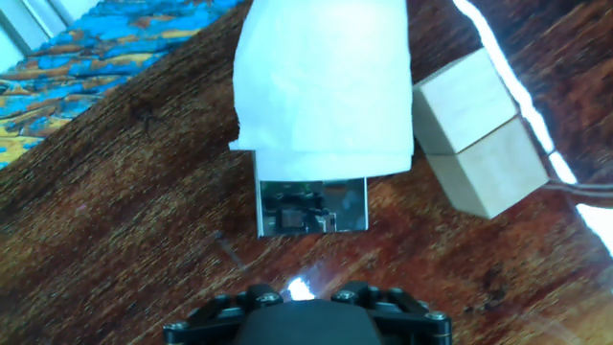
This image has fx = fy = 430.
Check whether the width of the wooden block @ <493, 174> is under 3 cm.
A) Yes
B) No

B)

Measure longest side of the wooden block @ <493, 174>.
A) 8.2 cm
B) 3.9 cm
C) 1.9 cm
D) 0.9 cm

A)

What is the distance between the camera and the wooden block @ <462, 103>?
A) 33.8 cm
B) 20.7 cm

A)

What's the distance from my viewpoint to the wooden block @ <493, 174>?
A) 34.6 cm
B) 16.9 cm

A)

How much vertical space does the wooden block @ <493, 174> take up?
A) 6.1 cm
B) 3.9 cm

A)

